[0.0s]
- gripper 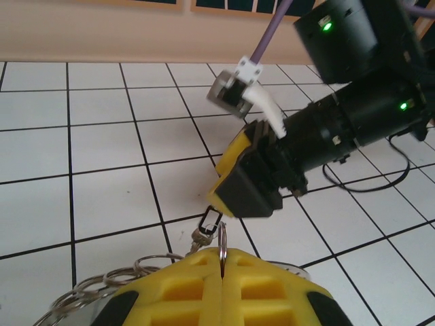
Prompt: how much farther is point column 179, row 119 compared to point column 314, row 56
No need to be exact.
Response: 26 centimeters

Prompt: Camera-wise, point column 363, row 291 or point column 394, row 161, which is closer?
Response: point column 363, row 291

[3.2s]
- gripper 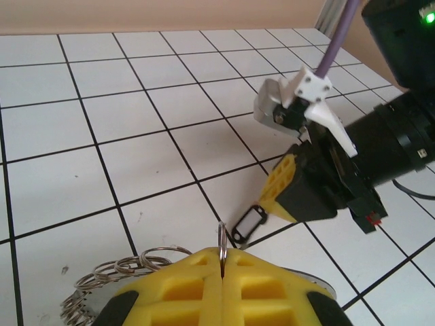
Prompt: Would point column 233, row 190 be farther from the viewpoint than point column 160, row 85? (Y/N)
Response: N

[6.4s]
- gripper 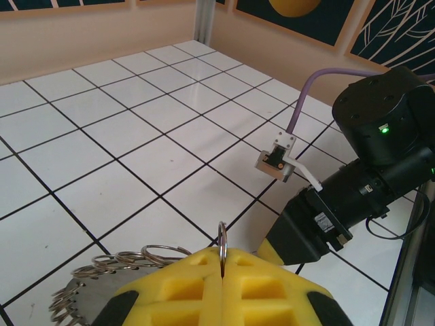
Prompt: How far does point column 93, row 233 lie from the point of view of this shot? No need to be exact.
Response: 32 centimeters

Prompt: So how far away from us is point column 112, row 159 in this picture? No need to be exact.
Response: 41 centimeters

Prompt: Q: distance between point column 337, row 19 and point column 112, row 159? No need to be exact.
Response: 60 centimeters

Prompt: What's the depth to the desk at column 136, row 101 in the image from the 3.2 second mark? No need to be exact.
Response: 42 centimeters

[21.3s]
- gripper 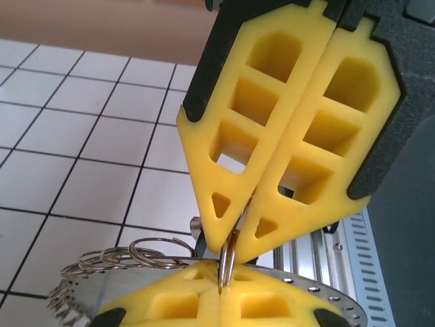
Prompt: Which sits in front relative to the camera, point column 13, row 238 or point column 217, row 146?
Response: point column 217, row 146

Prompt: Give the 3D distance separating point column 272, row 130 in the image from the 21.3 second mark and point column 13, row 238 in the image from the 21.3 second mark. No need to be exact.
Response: 40 centimeters

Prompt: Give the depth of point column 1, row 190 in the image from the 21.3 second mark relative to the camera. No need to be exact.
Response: 40 centimeters

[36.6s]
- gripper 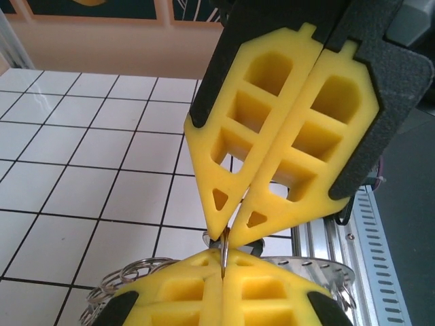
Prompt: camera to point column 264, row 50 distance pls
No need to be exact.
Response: 8 centimeters

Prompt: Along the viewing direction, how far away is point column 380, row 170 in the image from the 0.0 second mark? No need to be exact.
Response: 49 centimeters

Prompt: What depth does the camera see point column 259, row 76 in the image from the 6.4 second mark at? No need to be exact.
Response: 72 centimeters

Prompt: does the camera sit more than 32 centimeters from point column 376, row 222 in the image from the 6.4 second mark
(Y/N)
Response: Y

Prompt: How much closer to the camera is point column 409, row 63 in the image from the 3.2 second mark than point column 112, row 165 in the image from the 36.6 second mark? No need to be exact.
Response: 32 centimeters

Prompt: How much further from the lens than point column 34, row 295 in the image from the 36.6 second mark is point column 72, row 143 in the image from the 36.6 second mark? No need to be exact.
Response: 17 centimeters

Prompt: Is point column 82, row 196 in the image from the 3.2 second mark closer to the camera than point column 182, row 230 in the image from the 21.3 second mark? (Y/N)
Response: Y

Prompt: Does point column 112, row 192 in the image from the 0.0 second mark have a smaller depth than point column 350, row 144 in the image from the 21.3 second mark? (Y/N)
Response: N

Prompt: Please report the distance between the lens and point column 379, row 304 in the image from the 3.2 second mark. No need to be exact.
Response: 29 centimeters

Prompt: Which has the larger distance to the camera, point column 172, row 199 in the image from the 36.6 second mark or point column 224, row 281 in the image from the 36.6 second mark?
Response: point column 172, row 199 in the image from the 36.6 second mark

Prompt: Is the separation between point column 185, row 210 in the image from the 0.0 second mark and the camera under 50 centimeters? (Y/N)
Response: Y

